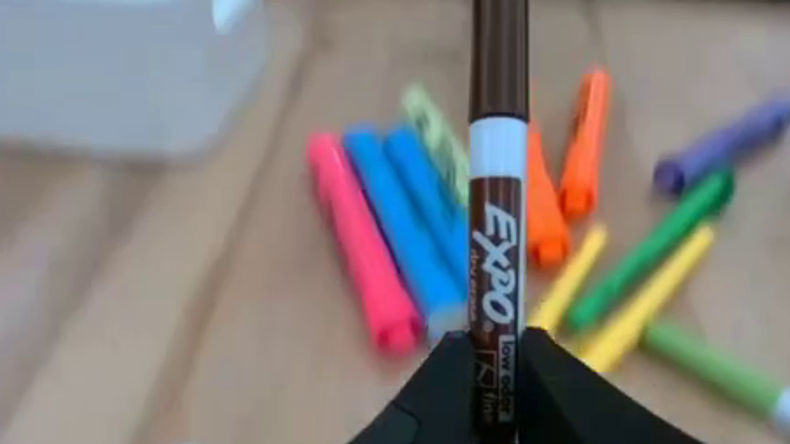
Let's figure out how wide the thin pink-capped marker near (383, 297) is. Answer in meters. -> About 0.016 m, judging by the image.
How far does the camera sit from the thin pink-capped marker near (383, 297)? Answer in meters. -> It's about 0.201 m away.
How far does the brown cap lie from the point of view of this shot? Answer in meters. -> Estimated at 0.103 m.
